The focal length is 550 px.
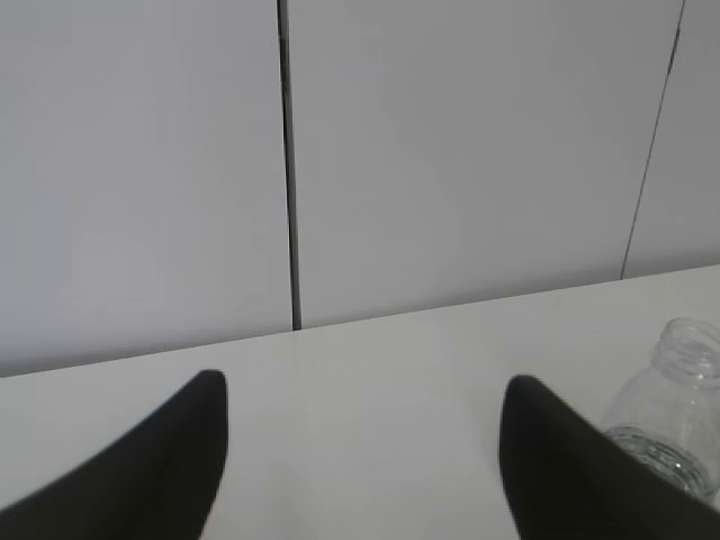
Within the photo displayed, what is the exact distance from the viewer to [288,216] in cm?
50.3

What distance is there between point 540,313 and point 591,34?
0.902ft

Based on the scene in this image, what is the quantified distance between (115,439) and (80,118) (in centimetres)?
23.9

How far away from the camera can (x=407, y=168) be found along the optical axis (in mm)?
518

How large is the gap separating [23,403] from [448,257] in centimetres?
40.3

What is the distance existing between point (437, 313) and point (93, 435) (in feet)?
1.082

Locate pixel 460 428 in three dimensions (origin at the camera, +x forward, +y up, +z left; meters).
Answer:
(0.429, -0.137, -0.078)

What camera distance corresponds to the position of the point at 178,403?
99 mm

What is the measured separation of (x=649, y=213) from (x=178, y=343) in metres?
0.539

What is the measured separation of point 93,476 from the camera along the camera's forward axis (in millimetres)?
77

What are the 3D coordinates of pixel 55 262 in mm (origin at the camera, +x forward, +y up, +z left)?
(458, -9, 249)

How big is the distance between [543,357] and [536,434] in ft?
1.440

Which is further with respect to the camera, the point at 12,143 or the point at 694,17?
the point at 694,17

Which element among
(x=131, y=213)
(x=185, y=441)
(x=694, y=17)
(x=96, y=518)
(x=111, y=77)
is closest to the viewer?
(x=96, y=518)

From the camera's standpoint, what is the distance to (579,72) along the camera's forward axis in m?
0.535

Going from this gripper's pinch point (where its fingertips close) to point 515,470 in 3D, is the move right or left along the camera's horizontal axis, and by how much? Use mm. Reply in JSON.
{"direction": "right", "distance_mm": 29}

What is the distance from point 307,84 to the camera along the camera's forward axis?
454 mm

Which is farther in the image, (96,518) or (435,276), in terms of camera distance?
(435,276)

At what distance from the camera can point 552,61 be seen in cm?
52.0

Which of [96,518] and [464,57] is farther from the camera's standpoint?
[464,57]

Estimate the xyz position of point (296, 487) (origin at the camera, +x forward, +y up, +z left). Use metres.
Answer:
(0.377, -0.160, 0.043)

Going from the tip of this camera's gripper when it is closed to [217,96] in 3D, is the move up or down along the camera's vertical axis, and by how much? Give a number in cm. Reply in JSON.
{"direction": "up", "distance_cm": 15.4}

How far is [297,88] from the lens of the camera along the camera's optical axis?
0.453m

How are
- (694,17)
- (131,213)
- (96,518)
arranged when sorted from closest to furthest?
1. (96,518)
2. (131,213)
3. (694,17)

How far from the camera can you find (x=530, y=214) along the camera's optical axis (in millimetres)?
593

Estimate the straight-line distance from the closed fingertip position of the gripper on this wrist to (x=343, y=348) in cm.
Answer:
40.2

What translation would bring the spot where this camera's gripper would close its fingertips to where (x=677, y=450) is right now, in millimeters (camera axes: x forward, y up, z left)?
(146, -63, -150)
